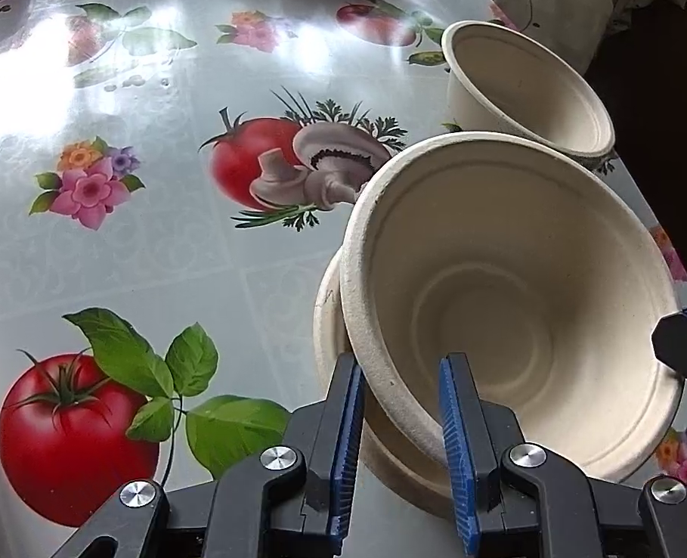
[request] Say which is nearer to the lens: point (x=671, y=103) or point (x=341, y=517).
Options: point (x=341, y=517) | point (x=671, y=103)
[reply] point (x=341, y=517)
[request] Distance of point (x=554, y=67) from the lens?
Options: 11.6 inches | 17.4 inches
[reply] 11.6 inches
[request] So which is further, point (x=571, y=231) or point (x=141, y=198)?
Options: point (x=571, y=231) | point (x=141, y=198)
[reply] point (x=141, y=198)
[request] Let me know whether point (x=184, y=339) is farther from the camera than 3 inches.
Options: Yes | No
[reply] Yes
[request] camera to point (x=275, y=57) distance pls
Options: 11.1 inches | 5.4 inches | 23.0 inches | 47.6 inches
[reply] 11.1 inches
